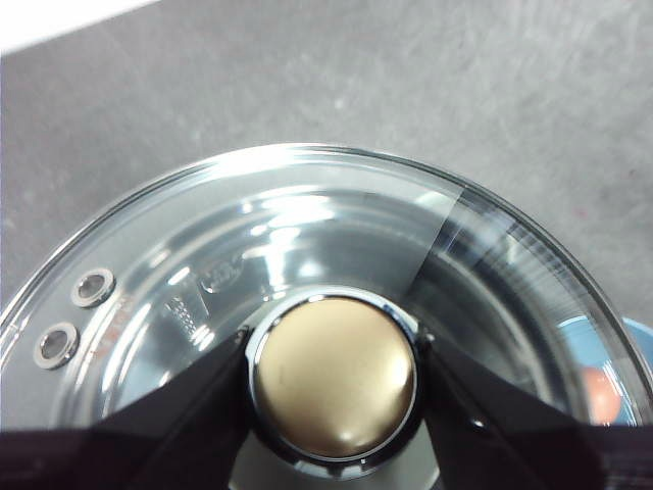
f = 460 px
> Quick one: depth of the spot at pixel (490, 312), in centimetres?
17.3
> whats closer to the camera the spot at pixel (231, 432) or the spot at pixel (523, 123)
spot at pixel (231, 432)
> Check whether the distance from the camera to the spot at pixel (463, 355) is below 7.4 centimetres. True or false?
False
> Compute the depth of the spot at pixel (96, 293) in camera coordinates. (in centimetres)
16.8
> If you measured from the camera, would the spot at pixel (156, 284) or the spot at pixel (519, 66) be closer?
spot at pixel (156, 284)
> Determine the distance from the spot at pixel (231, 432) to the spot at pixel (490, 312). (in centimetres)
10.8
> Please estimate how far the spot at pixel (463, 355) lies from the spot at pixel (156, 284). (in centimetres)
12.0
